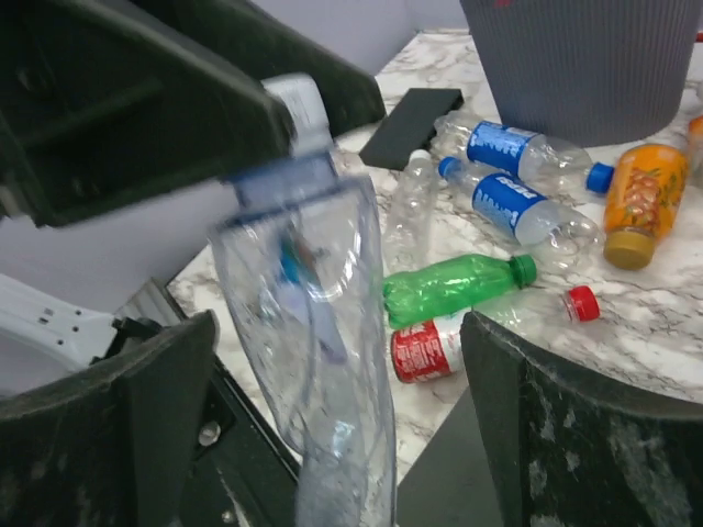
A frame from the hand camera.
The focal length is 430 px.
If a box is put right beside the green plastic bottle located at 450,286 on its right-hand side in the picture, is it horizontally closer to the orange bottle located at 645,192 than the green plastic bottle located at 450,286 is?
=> yes
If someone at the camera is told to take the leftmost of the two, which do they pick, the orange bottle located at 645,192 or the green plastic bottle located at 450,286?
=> the green plastic bottle
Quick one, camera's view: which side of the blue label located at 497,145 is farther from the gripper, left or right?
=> right
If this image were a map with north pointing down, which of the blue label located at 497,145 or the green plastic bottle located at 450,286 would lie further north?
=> the green plastic bottle
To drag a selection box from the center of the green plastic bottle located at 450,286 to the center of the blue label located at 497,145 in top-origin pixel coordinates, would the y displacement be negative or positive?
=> negative
